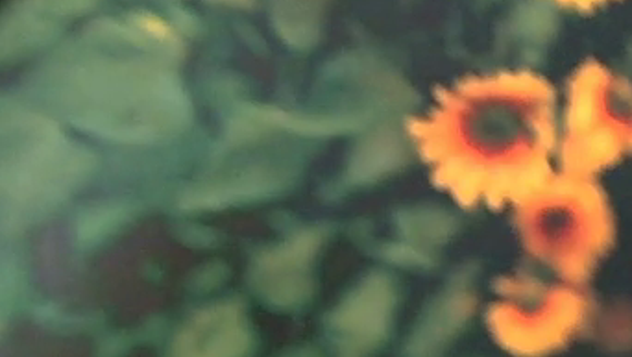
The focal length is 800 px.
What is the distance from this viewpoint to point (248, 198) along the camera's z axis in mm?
207

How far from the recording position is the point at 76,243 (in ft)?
0.69

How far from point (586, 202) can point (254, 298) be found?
9.5 cm

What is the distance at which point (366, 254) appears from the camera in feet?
0.68

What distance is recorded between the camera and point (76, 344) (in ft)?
0.68

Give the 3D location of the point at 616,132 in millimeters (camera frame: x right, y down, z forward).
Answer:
(89, -14, 224)

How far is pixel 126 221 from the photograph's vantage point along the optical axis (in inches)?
8.20

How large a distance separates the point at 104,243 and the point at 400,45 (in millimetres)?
90

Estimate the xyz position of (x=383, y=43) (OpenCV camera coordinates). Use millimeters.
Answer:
(19, -36, 214)

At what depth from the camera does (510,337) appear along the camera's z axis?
204 mm

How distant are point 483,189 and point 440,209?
0.044ft

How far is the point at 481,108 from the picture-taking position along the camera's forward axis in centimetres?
21.5

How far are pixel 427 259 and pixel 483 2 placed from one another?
0.07m

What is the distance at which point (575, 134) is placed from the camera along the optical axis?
0.721 ft

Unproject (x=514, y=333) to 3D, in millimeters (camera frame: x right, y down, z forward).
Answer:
(53, 41, 205)

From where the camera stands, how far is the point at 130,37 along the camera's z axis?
0.21 m
